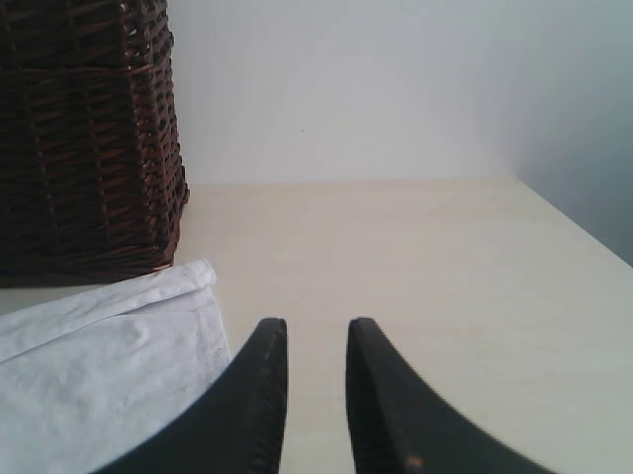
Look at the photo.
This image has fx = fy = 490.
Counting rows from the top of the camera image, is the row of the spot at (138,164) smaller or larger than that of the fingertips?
Smaller.

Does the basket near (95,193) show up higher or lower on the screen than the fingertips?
Higher.

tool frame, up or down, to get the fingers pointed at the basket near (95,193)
Down.

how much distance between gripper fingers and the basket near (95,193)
37 cm.

